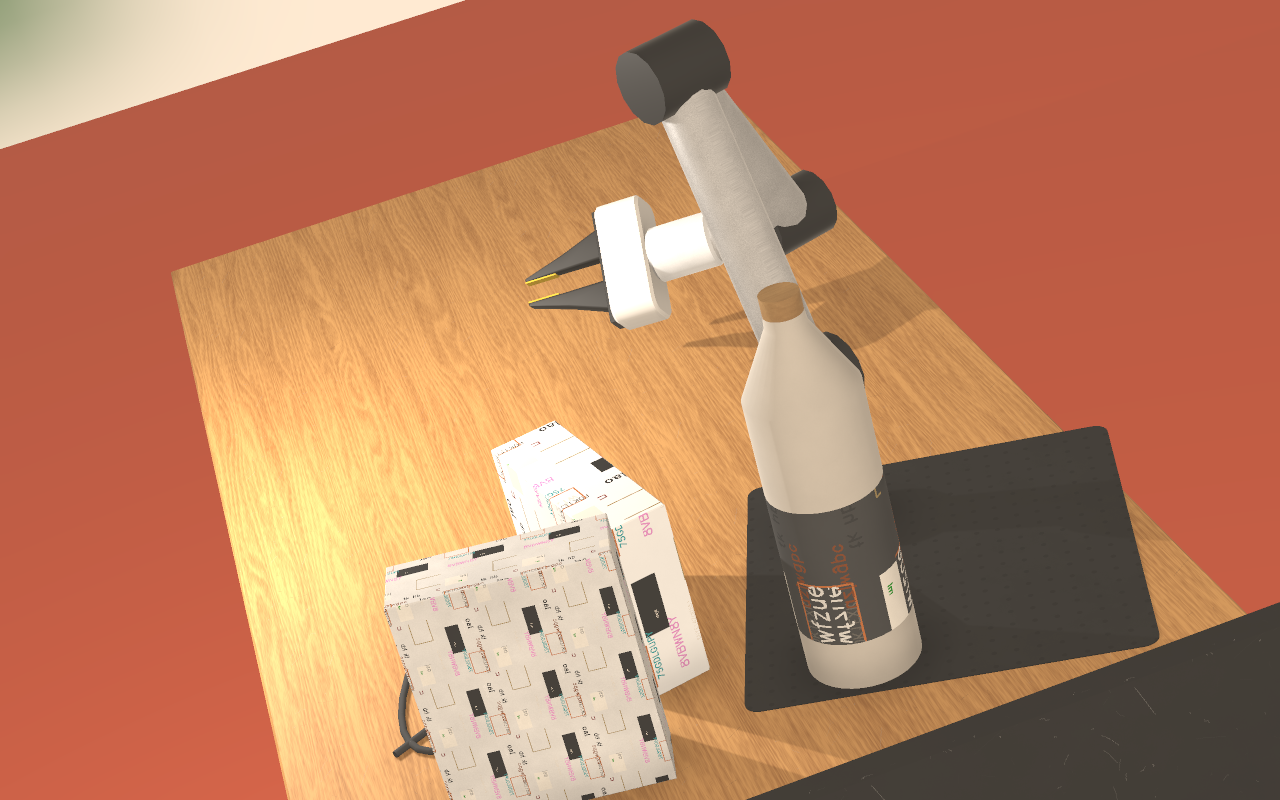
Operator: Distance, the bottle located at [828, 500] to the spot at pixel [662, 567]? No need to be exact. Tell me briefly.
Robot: Straight line: 16 cm.
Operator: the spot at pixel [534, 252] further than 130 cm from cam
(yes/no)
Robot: Yes
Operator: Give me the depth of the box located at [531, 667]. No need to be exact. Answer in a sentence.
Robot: It's about 166 cm away.
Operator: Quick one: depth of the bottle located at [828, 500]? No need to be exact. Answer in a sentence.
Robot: The depth is 167 cm.
